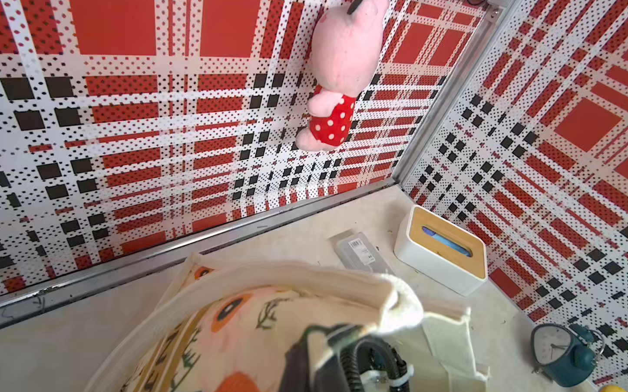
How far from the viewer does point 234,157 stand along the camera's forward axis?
501 millimetres

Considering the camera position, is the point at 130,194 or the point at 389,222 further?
the point at 389,222

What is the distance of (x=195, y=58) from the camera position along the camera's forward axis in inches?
13.52

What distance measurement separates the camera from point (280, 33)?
0.384m

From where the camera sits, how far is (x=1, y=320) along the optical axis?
1.235 ft

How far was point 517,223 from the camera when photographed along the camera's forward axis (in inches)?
27.14

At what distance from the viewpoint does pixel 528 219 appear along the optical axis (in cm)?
67.2

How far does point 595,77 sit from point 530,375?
0.529 m

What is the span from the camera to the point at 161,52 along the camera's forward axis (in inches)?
12.45

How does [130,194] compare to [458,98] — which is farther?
[458,98]

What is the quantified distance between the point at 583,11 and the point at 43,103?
828 mm

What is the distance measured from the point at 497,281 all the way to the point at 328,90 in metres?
0.669

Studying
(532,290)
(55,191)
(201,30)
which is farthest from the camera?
(532,290)

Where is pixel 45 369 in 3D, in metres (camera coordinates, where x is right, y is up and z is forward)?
(-0.323, -0.195, 0.348)

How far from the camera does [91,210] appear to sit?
1.325 ft

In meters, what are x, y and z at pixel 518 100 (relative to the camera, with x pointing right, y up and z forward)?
(0.441, 0.193, 0.637)

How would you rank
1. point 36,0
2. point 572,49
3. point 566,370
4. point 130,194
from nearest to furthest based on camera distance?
1. point 36,0
2. point 130,194
3. point 566,370
4. point 572,49

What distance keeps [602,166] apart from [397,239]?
0.399 metres

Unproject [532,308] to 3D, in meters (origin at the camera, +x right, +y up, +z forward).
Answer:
(0.519, -0.250, 0.705)

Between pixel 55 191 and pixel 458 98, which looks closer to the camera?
pixel 55 191

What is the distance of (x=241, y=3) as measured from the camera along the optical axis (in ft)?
1.079

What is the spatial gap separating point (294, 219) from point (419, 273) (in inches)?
11.41

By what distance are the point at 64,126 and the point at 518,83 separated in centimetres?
79.2
